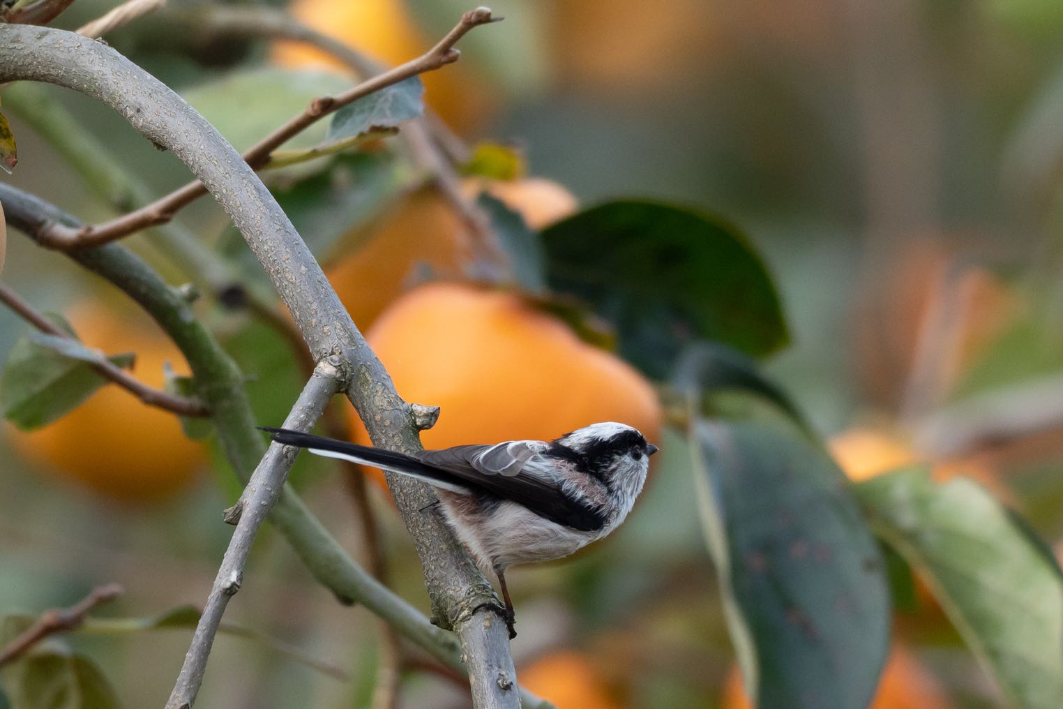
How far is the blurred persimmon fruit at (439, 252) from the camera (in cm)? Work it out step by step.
Edges: (347, 310), (562, 185)
Real size ≈ 7.9 cm
Apparent size = √((562 − 347)² + (310 − 185)²) = 249 px
Focal length ≈ 18330 px
Distance from the camera = focal length × real size / apparent size = 18330 × 7.9 / 249 = 581.6 cm
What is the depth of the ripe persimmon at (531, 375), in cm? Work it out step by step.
Edges: (398, 394), (648, 383)
Real size ≈ 7.9 cm
Apparent size = √((648 − 398)² + (394 − 383)²) = 250 px
Distance from the camera = focal length × real size / apparent size = 18330 × 7.9 / 250 = 579.2 cm
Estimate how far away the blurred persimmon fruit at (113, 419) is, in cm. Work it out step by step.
Edges: (15, 431), (164, 498)
Real size ≈ 5.5 cm
Apparent size = √((164 − 15)² + (498 − 431)²) = 163 px
Distance from the camera = focal length × real size / apparent size = 18330 × 5.5 / 163 = 618.5 cm
